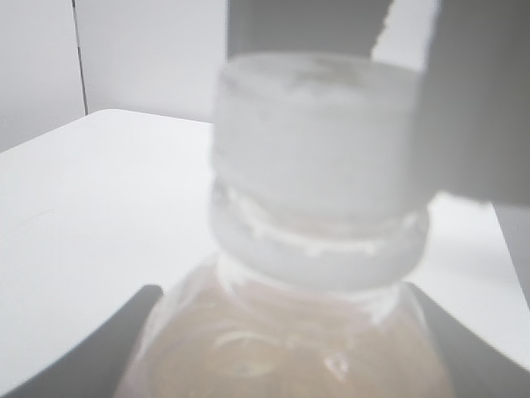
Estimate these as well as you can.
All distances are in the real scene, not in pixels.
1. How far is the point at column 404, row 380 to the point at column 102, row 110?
58.0 cm
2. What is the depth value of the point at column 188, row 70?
53.3 cm
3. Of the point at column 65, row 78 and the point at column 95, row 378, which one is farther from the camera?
the point at column 65, row 78
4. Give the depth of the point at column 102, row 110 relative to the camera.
60.3 cm
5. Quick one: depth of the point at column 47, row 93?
56.3 cm
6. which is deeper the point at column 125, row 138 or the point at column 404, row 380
the point at column 125, row 138
